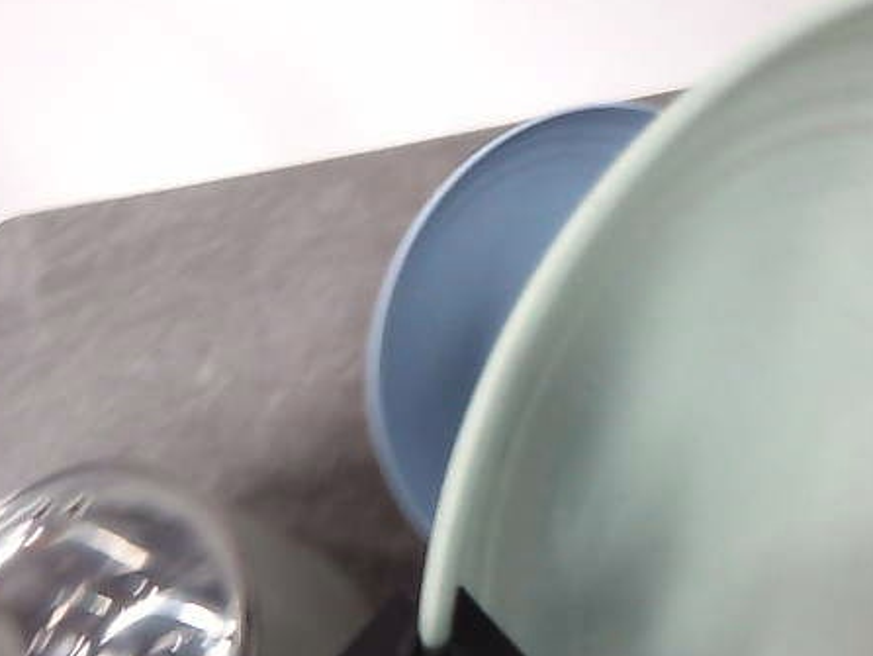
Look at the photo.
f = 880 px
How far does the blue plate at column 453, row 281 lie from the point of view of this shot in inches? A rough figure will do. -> 13
